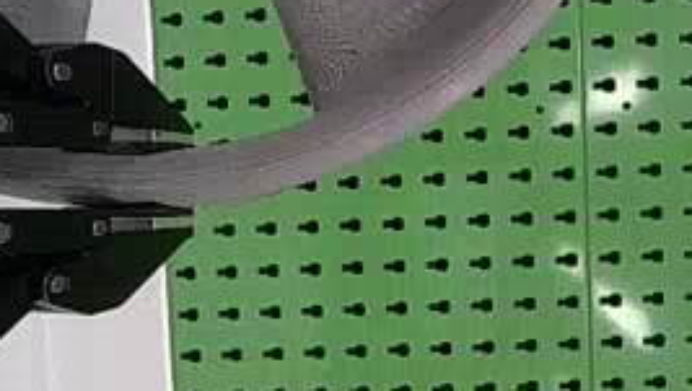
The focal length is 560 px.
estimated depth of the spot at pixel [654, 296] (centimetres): 62
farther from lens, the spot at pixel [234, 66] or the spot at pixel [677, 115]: spot at pixel [234, 66]
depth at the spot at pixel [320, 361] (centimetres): 69
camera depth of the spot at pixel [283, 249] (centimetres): 69
